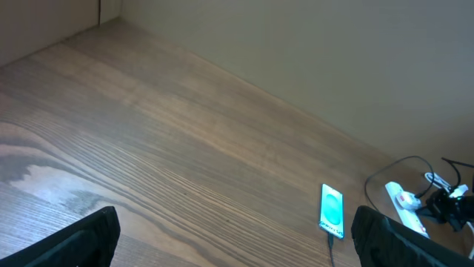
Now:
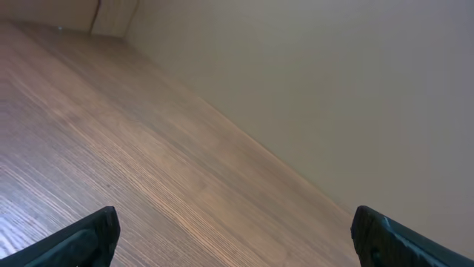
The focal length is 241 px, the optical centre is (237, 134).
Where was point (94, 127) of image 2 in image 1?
[147, 104]
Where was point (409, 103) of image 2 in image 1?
[341, 36]
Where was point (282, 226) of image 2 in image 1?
[263, 133]
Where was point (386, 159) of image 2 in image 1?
[330, 76]
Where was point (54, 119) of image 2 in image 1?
[127, 106]
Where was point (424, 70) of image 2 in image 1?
[348, 11]
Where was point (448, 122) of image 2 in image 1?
[367, 45]
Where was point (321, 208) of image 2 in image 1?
[290, 116]
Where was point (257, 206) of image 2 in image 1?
[247, 125]
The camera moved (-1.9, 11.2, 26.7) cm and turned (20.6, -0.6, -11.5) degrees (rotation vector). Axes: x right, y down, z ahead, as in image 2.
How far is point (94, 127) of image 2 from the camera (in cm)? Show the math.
Same point in image 1: (147, 104)
Lens distortion: small
With the camera's turn undone = (147, 104) rotated by (-20.6, 0.6, 11.5) degrees = (148, 174)
Disparity in x = 148 - 94 = 54 px
Pixels from centre = 148 - 237 = -89 px
Depth = (focal length × move right - pixels from centre × move ahead) / disparity = (241 × (-1.9) - (-89) × 26.7) / 54 = (-457.9 - (-2376.3)) / 54 = 1918.4 / 54 = 35.5 cm
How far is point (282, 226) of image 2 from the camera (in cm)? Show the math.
Same point in image 1: (263, 133)
Lens distortion: small
With the camera's turn undone = (263, 133) rotated by (-20.6, 0.6, 11.5) degrees = (258, 229)
Disparity in x = 258 - 282 = -24 px
Pixels from centre = 258 - 237 = 21 px
Depth = (focal length × move right - pixels from centre × move ahead) / disparity = (241 × (-1.9) - 21 × 26.7) / (-24) = (-457.9 - 560.7) / (-24) = -1018.6 / (-24) = 42.4 cm
